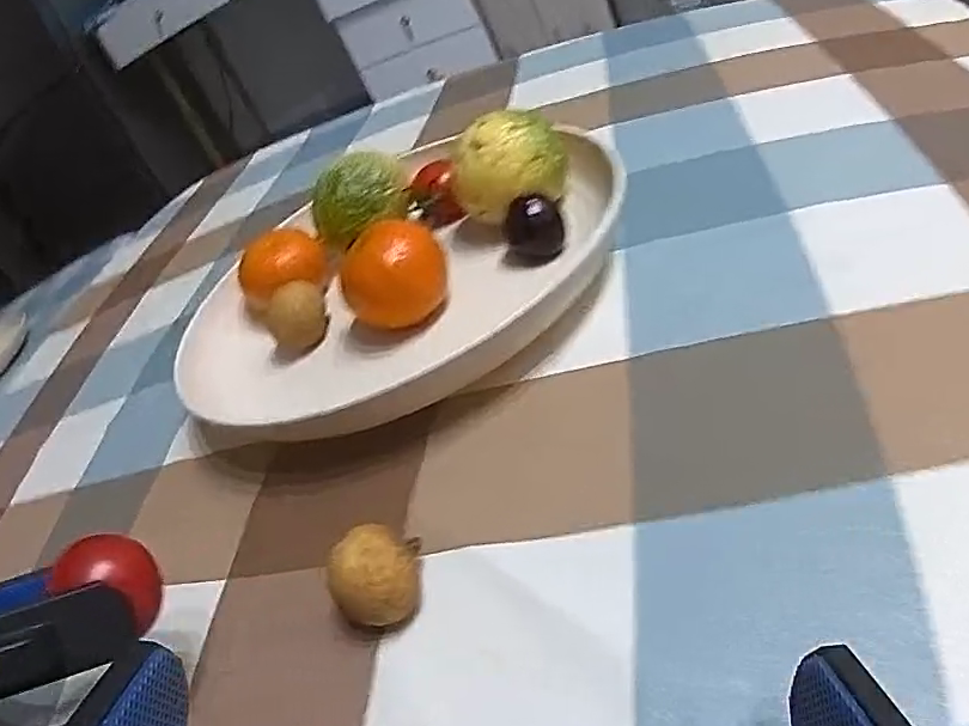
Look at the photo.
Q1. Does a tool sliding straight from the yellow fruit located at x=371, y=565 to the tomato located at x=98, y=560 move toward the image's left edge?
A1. yes

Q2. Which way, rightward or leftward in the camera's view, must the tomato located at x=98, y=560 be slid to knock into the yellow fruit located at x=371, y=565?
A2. rightward

